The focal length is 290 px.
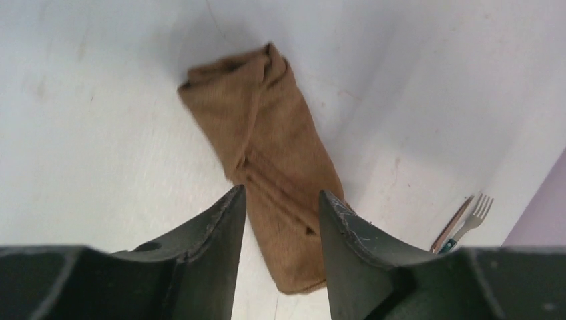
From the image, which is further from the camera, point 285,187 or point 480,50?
point 480,50

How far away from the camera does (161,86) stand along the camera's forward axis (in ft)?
0.581

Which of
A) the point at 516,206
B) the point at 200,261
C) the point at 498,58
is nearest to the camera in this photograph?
the point at 200,261

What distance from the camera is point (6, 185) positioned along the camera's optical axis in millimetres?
157

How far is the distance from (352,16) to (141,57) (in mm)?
160

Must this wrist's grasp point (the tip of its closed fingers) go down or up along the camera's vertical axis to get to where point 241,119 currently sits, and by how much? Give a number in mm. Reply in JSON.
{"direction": "up", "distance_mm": 46}

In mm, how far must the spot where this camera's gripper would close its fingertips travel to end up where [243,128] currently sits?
68

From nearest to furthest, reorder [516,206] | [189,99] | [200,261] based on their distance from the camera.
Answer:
[200,261], [189,99], [516,206]

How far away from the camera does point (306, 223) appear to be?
9.68 inches

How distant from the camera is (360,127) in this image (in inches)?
11.18

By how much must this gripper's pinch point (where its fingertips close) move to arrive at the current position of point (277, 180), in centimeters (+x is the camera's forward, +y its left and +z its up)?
(8.2, 0.4, 0.2)

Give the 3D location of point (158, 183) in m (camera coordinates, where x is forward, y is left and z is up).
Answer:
(0.201, 0.089, -0.015)

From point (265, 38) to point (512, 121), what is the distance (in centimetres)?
46.8

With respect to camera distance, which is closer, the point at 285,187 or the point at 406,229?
the point at 285,187

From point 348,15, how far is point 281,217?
17.1 centimetres

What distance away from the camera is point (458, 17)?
29.2 cm

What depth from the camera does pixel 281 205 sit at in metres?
0.233

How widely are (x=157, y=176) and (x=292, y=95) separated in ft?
0.363

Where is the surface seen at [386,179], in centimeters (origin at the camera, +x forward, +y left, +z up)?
(34.3, -12.2, -2.2)

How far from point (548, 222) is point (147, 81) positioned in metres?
0.928

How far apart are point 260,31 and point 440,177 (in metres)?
0.345

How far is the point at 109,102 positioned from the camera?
0.166 m

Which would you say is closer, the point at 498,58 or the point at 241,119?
the point at 241,119

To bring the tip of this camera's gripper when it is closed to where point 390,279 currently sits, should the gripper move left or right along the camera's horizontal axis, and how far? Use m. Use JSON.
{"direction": "right", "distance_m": 0.019}

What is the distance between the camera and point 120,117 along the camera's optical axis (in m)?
0.172

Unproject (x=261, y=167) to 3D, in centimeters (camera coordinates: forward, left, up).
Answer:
(22.3, 1.8, -0.4)

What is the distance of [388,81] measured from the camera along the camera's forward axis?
0.278 m
